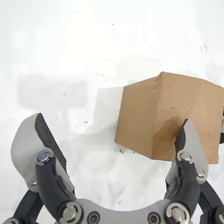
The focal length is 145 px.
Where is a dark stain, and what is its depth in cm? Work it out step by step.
Pixel: (166, 132)
Edge pixels: (161, 158), (170, 118)
Span in the image = √((170 − 161)² + (158 − 118)²) = 41 px
Physical span ≈ 4.0 cm
Distance = focal length × physical span ÷ span in the image = 145 × 4.0 ÷ 41 = 14.1 cm
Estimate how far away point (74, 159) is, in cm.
17.2
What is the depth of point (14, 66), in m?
0.142
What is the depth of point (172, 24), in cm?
24.2
